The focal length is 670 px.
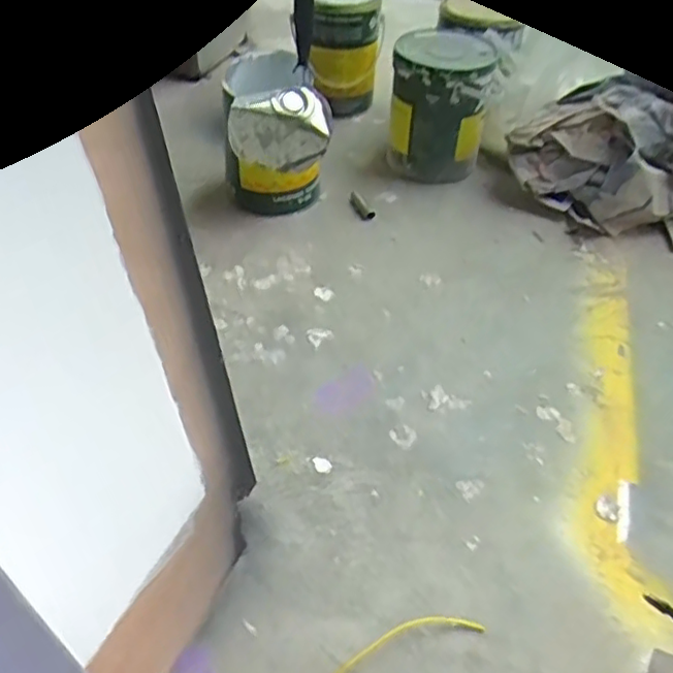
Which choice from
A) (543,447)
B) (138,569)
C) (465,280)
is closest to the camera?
(138,569)

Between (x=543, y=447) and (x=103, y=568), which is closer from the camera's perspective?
(x=103, y=568)

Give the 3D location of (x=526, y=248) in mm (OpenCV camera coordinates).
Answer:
(292, -135, 1025)

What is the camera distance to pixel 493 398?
2.689 feet

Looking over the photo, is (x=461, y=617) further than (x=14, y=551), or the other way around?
(x=461, y=617)

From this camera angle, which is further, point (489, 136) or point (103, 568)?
point (489, 136)

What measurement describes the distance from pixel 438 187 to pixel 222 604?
2.555 feet

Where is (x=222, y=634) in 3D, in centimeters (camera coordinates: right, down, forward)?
(-10.6, 27.6, 62.1)

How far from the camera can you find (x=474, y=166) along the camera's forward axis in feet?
3.891

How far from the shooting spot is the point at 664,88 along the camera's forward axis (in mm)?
1112

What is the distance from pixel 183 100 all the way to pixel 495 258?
85.2cm

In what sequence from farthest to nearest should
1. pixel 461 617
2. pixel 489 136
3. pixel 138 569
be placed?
1. pixel 489 136
2. pixel 461 617
3. pixel 138 569

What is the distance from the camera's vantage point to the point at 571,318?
0.948m

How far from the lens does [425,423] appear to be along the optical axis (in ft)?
2.617

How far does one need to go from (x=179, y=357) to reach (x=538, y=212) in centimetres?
80.3

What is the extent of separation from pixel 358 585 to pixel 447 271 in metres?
0.506

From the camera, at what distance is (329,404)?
2.671 ft

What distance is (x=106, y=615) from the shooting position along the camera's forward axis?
56.6 centimetres

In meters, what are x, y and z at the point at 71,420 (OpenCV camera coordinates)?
(-0.224, 0.071, 0.567)

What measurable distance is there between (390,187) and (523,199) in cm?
22.4

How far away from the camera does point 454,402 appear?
2.688ft

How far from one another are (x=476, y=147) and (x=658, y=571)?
78.1 cm

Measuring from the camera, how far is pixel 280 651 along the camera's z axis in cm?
60.1
